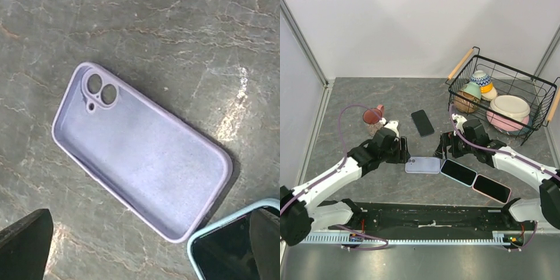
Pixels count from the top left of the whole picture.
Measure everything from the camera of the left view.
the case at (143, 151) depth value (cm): 26.5
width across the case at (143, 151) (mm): 78
